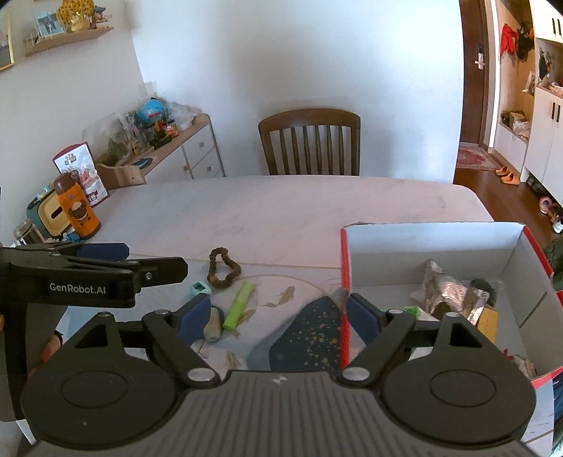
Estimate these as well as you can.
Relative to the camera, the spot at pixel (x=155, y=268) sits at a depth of 16.6 centimeters.
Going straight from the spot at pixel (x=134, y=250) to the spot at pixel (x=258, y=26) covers 107.4 centimeters.
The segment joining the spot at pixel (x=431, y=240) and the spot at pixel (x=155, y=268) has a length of 31.1 centimeters.
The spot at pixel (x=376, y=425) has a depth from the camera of 3.8 centimeters.
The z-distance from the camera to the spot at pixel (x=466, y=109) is 208.7 centimeters.
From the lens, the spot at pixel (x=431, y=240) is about 29.8 centimeters away.
